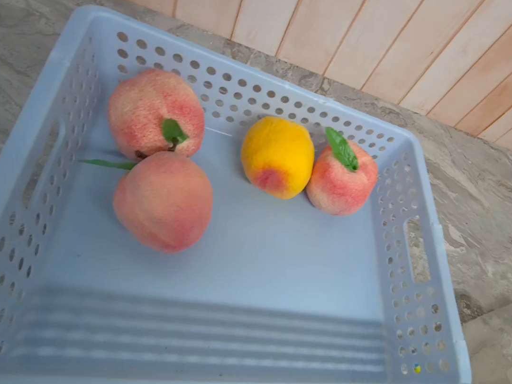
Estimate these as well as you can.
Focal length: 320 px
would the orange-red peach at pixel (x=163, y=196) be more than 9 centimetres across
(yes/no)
no

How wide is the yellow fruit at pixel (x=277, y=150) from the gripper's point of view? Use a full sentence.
The span of the yellow fruit at pixel (x=277, y=150) from edge to edge is 7.0 centimetres.

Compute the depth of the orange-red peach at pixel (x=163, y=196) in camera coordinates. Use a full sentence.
The depth of the orange-red peach at pixel (x=163, y=196) is 22.2 centimetres.

